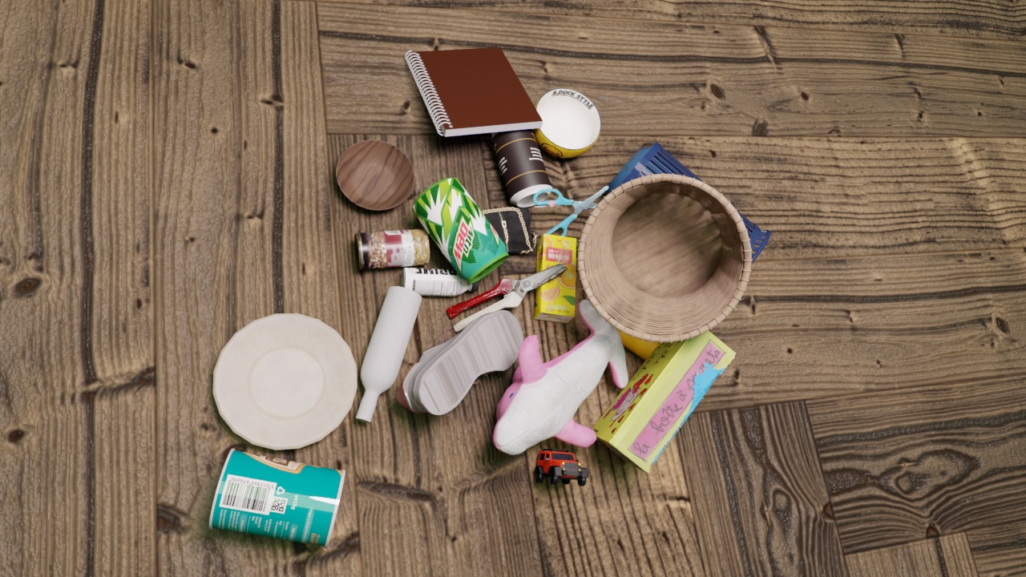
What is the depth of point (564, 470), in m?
1.019
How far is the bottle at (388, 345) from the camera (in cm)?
105.1
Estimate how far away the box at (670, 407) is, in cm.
108.3
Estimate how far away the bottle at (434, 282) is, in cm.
111.4
